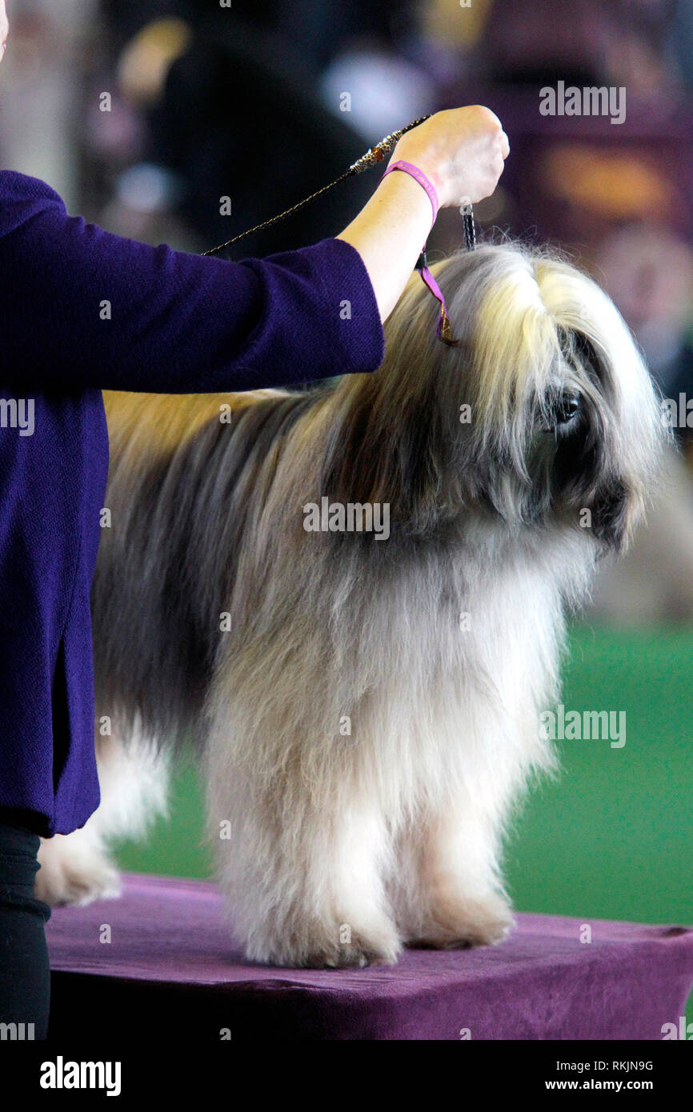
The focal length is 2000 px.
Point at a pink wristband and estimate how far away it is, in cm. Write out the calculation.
Pixel: (421, 182)
Opposite edges: (398, 162), (438, 206)
Apparent size = √((438 − 398)² + (206 − 162)²) = 59 px
Actual size ≈ 4.2 cm
Distance from the camera = focal length × actual size ÷ apparent size = 2000 × 4.2 ÷ 59 = 142.4 cm
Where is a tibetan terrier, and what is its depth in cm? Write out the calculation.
Pixel: (366, 612)
Opposite edges: (233, 929), (550, 262)
Apparent size = √((550 − 233)² + (929 − 262)²) = 738 px
Actual size ≈ 60.2 cm
Distance from the camera = focal length × actual size ÷ apparent size = 2000 × 60.2 ÷ 738 = 163.1 cm
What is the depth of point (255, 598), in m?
1.668
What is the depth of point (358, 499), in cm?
159.0
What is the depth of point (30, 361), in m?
1.288
